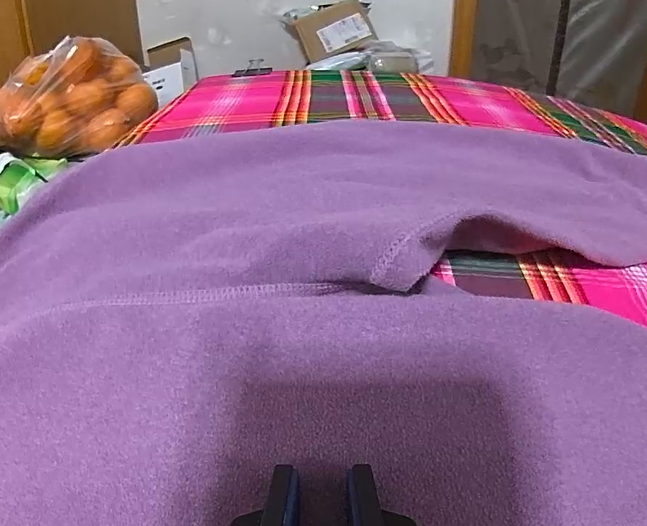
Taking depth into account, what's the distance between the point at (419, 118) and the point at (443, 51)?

approximately 102.5 cm

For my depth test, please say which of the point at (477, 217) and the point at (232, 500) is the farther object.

the point at (477, 217)

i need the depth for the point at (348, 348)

approximately 15.1 cm

